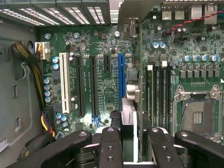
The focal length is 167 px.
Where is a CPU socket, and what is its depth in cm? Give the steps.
Pixel: (197, 116)
Edges: (172, 111), (222, 111)
Apparent span = 222 − 172 = 50 px
Physical span ≈ 7.8 cm
Distance from the camera = focal length × physical span / apparent span = 167 × 7.8 / 50 = 26.1 cm
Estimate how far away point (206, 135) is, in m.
0.255
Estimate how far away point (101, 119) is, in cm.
25.0
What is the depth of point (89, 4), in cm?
14.1
